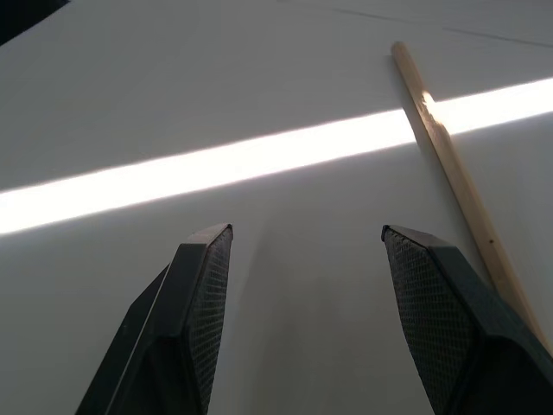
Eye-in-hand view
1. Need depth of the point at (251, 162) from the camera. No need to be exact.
Around 6 inches.
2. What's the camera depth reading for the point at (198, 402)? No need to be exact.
Around 3 inches.
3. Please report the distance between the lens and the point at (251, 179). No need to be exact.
Around 6 inches.
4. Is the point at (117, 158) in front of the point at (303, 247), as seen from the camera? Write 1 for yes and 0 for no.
0
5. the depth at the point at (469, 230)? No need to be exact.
Around 5 inches.
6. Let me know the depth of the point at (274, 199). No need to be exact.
Around 6 inches.
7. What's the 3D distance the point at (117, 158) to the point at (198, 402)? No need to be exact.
Around 5 inches.
